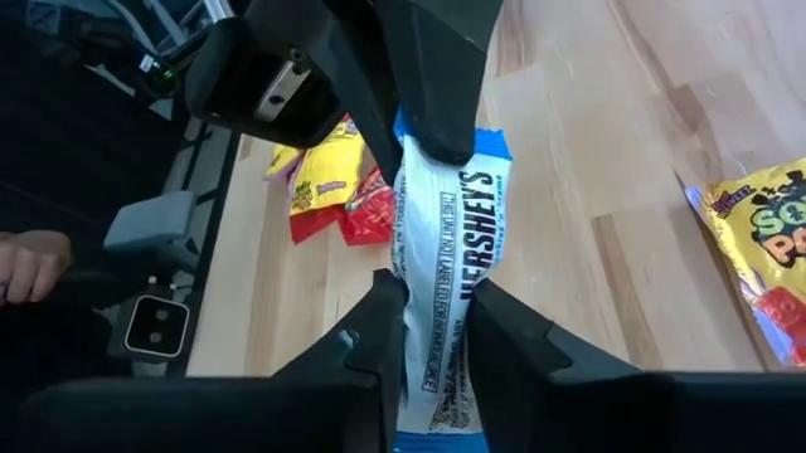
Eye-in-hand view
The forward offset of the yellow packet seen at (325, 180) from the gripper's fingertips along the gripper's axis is 196 millimeters.
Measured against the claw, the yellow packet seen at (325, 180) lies left.
